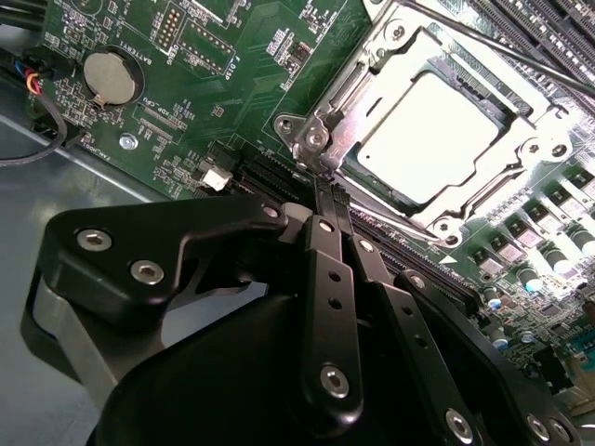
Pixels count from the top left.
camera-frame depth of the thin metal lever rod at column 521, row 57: 13 centimeters
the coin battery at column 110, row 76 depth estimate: 14 centimeters
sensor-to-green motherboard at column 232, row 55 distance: 14 centimeters
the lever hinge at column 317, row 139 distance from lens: 15 centimeters
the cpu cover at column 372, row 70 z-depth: 13 centimeters
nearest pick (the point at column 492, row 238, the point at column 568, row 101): The point at column 568, row 101
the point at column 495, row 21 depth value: 12 centimeters
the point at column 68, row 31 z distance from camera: 14 centimeters
